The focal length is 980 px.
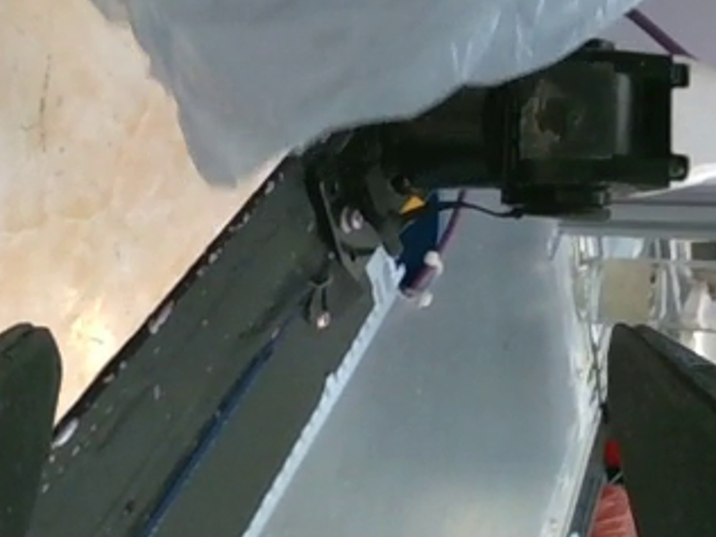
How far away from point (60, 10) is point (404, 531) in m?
0.401

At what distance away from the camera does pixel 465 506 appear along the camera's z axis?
710 millimetres

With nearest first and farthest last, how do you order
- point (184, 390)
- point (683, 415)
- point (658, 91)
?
point (683, 415), point (184, 390), point (658, 91)

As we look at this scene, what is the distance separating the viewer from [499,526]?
0.789 meters

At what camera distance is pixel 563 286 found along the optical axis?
3.070 feet

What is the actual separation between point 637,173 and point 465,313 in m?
0.240

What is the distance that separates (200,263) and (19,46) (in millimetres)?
130

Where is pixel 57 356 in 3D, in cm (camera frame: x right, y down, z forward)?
(-4.5, 1.3, 14.6)

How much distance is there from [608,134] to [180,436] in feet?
0.800

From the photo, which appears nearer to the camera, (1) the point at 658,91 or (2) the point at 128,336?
(2) the point at 128,336

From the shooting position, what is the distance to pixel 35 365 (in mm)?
134

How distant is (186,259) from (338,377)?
0.479 ft

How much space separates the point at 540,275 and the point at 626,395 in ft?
2.398

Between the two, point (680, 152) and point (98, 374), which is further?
point (680, 152)

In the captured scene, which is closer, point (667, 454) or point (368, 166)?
point (667, 454)

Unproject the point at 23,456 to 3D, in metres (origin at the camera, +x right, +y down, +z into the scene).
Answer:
(-0.045, 0.025, 0.131)

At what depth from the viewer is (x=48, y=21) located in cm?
31.8

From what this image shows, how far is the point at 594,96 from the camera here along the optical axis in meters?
0.471

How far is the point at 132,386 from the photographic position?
0.369 m

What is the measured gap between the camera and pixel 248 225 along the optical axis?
43.5cm

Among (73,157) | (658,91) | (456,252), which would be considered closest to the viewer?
(73,157)

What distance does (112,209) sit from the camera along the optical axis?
1.159 ft

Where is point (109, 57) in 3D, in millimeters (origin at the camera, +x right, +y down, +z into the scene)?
(-89, -76, 346)
